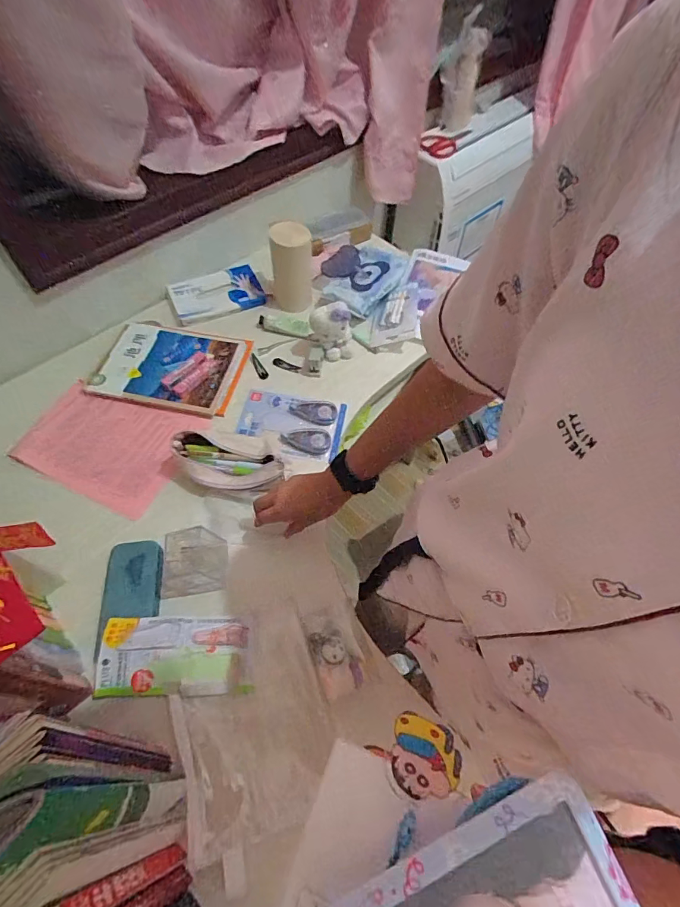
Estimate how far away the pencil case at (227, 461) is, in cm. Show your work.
Edge pixels: (176, 461), (282, 461)
True span: about 17.6 cm
Apparent span = 282 - 176 = 106 px
Focal length: about 430 px
Depth = focal length * true span / apparent span = 430 * 17.6 / 106 = 71.4 cm
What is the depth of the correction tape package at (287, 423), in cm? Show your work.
Edge pixels: (240, 414), (342, 433)
True span: about 18.8 cm
Apparent span = sqrt((342 - 240)^2 + (433 - 414)^2) = 104 px
Depth = focal length * true span / apparent span = 430 * 18.8 / 104 = 77.7 cm
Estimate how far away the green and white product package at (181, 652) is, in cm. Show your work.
Edge pixels: (97, 658), (244, 655)
True span: about 19.5 cm
Apparent span = sqrt((244 - 97)^2 + (658 - 655)^2) = 147 px
Depth = focal length * true span / apparent span = 430 * 19.5 / 147 = 57.0 cm
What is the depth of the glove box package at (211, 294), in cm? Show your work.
Edge pixels: (173, 308), (260, 282)
True span: about 20.0 cm
Apparent span = sqrt((260 - 173)^2 + (308 - 282)^2) = 91 px
Depth = focal length * true span / apparent span = 430 * 20.0 / 91 = 94.5 cm
